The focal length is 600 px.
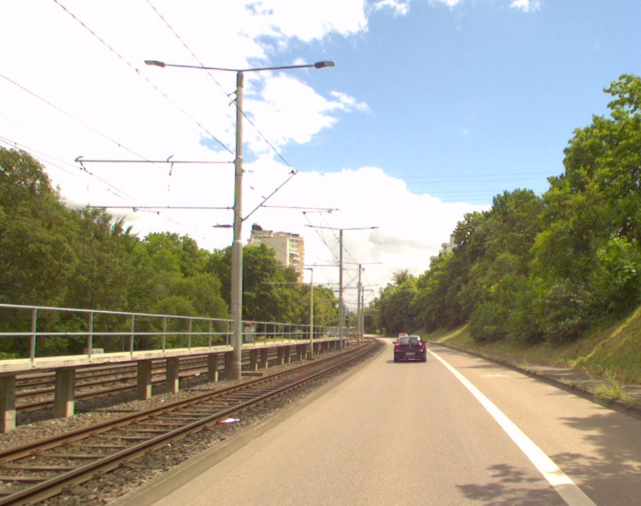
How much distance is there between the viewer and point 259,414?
37.3ft

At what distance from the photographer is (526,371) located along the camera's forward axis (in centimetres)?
1994

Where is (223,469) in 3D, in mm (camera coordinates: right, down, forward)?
(-1034, 2367, 6625)

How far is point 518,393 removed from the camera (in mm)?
13798

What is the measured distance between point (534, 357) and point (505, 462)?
2172 centimetres

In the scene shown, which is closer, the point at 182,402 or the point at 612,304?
the point at 182,402

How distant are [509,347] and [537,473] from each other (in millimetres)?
31566

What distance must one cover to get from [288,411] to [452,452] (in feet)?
14.9

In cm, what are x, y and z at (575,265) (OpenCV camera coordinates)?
(1184, 54, 2619)

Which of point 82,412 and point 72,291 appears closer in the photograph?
point 82,412

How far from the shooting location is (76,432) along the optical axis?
9497 mm

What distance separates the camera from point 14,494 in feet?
21.0

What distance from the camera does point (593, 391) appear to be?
11.9 m

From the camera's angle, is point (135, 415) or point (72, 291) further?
point (72, 291)

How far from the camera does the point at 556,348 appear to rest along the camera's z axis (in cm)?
2513

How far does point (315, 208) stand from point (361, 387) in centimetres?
722

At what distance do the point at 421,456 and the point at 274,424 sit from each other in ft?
12.0

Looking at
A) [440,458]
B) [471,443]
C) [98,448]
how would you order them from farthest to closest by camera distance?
[98,448], [471,443], [440,458]

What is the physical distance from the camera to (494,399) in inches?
497

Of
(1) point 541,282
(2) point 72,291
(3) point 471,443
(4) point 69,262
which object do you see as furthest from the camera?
(2) point 72,291

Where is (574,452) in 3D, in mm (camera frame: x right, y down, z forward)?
(3131, 2408, 6742)

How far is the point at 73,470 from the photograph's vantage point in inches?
294

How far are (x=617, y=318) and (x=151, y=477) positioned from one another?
67.4 feet
